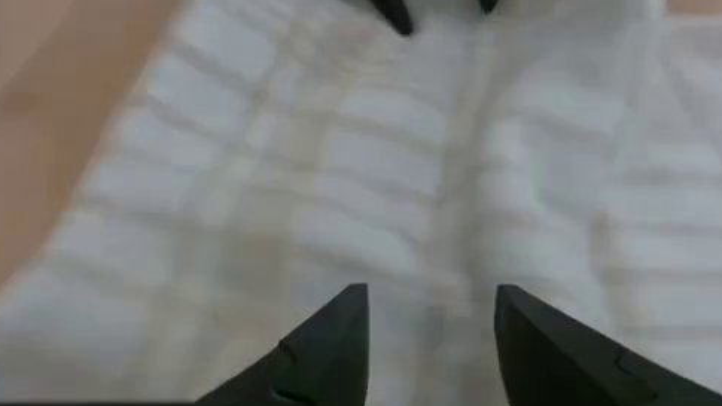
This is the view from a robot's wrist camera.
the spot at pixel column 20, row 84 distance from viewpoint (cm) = 17.2
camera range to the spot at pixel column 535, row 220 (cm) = 14.8
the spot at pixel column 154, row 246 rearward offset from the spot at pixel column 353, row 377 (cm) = 5.5
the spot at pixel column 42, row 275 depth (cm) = 13.3
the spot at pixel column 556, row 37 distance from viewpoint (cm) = 20.3
